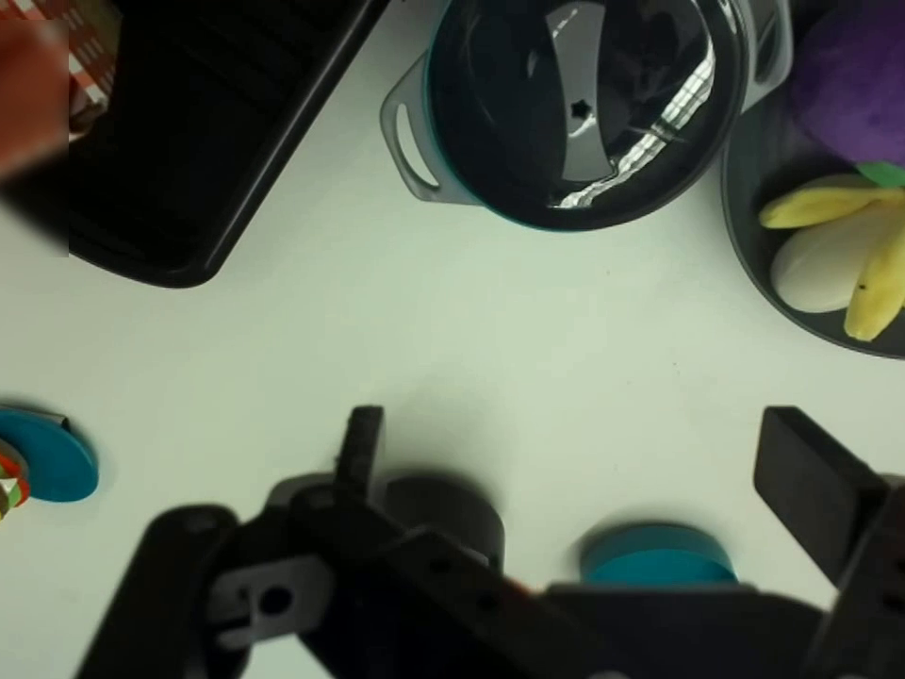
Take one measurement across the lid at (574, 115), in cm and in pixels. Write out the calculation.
Real size ≈ 11.2 cm
Edge pixels: (429, 115), (736, 115)
Apparent size = 736 − 429 = 307 px
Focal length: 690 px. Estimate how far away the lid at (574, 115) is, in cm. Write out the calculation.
Distance from the camera = focal length × real size / apparent size = 690 × 11.2 / 307 = 25.2 cm
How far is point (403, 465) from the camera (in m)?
0.505
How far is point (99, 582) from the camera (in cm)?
63.0
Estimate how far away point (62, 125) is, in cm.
23.4
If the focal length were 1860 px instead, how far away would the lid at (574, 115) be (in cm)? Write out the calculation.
Distance from the camera = focal length × real size / apparent size = 1860 × 11.2 / 307 = 67.9 cm
